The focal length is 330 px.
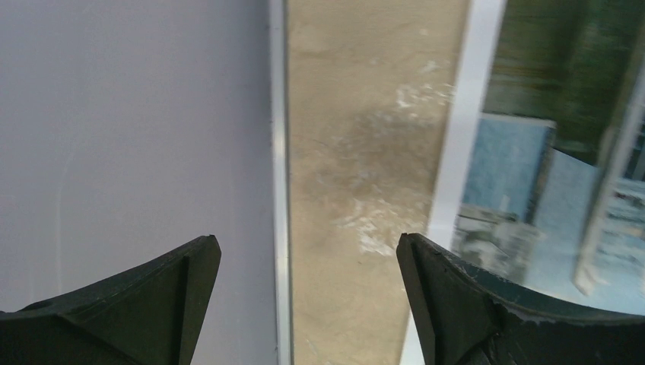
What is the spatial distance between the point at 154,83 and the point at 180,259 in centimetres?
10.3

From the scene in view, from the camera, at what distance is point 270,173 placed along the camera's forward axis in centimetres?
24.0

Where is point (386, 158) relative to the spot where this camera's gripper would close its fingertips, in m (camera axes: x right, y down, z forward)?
(0.043, -0.041, 0.047)

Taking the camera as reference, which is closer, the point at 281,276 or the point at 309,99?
the point at 309,99

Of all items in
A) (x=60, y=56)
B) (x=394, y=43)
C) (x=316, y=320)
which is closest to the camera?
(x=60, y=56)

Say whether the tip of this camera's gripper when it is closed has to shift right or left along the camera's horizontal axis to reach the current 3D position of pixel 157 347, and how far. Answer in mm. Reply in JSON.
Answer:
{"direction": "left", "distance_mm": 41}

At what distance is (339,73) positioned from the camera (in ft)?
0.641

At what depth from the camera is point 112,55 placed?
14.4cm

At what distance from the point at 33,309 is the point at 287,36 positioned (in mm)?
186

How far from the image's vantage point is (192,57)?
0.186 metres

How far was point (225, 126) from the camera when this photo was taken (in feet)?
0.714

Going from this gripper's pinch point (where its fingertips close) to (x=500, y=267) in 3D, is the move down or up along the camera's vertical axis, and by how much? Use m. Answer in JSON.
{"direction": "down", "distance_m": 0.020}

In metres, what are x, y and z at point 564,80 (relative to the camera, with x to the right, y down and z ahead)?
(0.112, -0.050, 0.152)

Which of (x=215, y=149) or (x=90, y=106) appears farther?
(x=215, y=149)

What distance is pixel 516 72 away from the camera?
16.0 cm

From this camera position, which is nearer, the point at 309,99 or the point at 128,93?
the point at 128,93

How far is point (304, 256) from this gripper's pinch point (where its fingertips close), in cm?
8.8

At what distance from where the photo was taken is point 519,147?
0.165 m

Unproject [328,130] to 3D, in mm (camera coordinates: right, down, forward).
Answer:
(1, -35, 206)

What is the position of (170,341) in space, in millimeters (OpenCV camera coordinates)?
(-49, 48, 101)

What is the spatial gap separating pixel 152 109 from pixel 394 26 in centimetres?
13.5

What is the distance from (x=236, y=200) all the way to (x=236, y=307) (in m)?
0.090

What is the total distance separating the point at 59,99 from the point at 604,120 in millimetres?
234

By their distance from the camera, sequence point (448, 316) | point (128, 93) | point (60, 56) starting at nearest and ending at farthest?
point (448, 316), point (60, 56), point (128, 93)

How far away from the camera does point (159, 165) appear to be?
0.172 metres

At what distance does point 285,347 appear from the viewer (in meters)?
0.264

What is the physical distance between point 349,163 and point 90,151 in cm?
13.3
